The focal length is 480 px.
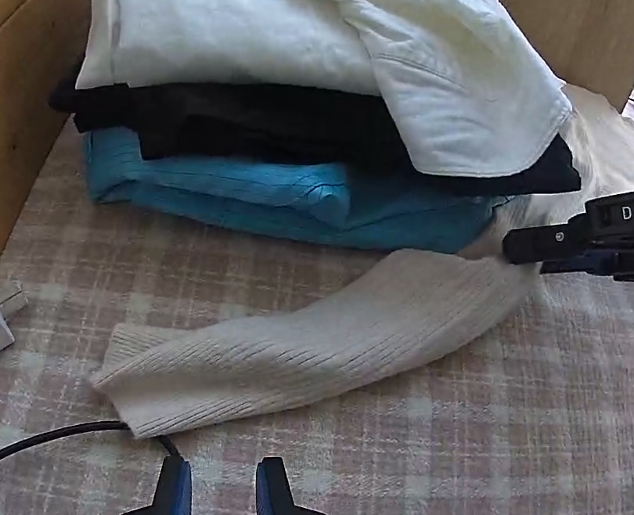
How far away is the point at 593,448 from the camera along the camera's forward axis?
0.744ft

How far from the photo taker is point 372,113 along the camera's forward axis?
219 millimetres

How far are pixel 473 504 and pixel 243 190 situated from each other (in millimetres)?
179

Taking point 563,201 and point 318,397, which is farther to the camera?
point 563,201

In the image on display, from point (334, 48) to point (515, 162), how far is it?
9.5cm

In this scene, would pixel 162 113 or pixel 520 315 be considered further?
pixel 520 315

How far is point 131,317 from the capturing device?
0.702 ft

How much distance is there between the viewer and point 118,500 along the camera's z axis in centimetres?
16.4

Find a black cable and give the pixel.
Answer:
(49, 436)

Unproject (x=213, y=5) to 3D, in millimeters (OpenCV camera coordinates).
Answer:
(-40, -115, 193)

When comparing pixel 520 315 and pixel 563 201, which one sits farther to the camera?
pixel 563 201

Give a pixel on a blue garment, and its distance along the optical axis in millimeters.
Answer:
(271, 197), 215 millimeters

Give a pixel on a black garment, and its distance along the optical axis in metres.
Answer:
(271, 123), 0.205 metres

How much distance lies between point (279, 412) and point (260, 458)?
2.3 centimetres

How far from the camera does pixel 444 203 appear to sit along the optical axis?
0.258m

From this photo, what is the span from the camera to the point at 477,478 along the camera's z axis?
203 mm

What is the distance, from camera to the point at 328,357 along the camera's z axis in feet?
0.710

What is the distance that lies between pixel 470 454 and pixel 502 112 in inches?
6.30

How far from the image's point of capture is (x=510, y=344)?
0.251 metres

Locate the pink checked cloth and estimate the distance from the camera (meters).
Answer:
[389, 480], 0.195 meters

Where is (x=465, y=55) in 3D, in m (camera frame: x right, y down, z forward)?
(0.074, -0.098, 0.211)

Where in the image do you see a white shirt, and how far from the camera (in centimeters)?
[271,9], 20.0 centimeters
